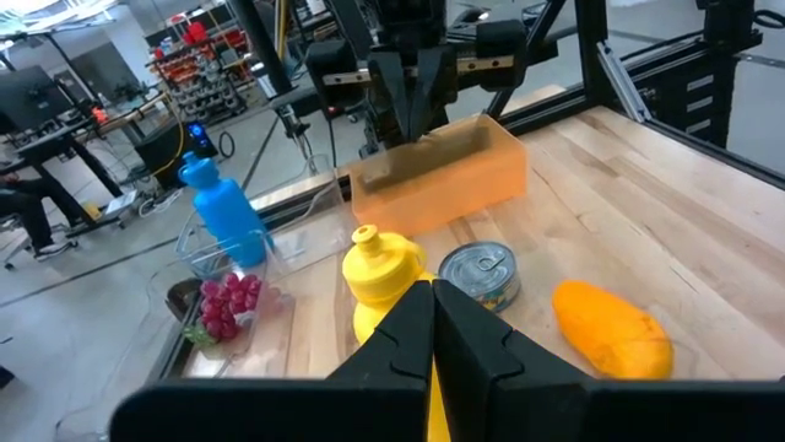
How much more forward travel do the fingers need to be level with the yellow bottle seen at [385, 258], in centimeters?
approximately 12.6 cm
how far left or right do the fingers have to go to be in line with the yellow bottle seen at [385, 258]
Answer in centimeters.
left by 1.7 cm
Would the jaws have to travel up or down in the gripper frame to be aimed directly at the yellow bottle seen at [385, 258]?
down
